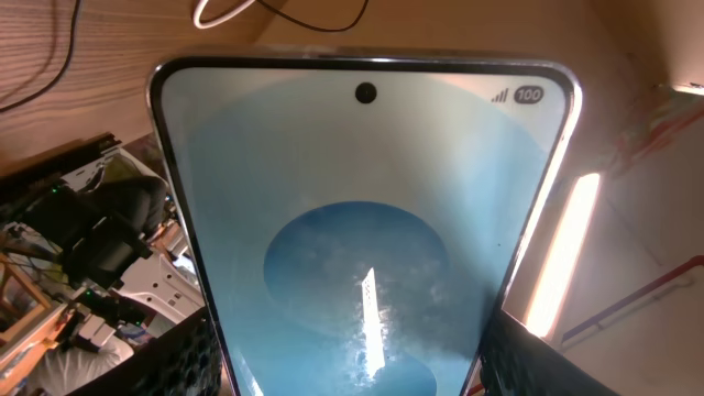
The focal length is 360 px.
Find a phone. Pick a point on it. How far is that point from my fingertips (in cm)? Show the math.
Where the fingertips would meet: at (349, 325), depth ≈ 9.5 cm
Phone: at (363, 166), depth ≈ 7.1 cm
Forward = object depth − fingertip depth = 7.1 − 9.5 = -2.4 cm
Right of the fingertips ≈ 0.3 cm
Down from the fingertips ≈ -4.0 cm
Straight-line distance = √(forward² + right² + down²) = √((-2.4)² + 0.3² + (-4.0)²) = 4.7 cm
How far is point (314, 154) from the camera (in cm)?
6.9
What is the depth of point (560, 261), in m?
1.656
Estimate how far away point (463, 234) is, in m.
0.079
